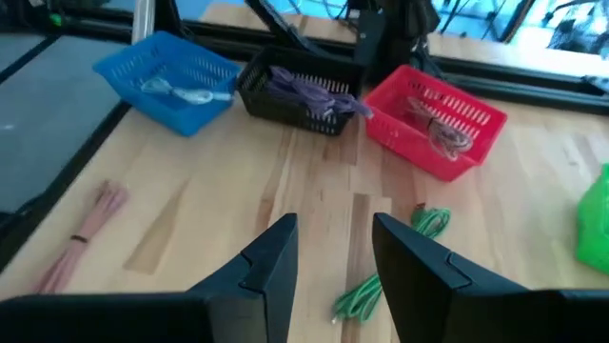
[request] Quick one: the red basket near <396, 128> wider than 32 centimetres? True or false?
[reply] false
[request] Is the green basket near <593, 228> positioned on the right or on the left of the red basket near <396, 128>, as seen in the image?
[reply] right
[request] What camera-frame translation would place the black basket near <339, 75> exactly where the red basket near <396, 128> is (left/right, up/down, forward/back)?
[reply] right by 6.1 centimetres / down by 8.8 centimetres / back by 7.9 centimetres
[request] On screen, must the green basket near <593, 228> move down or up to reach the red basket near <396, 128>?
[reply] up
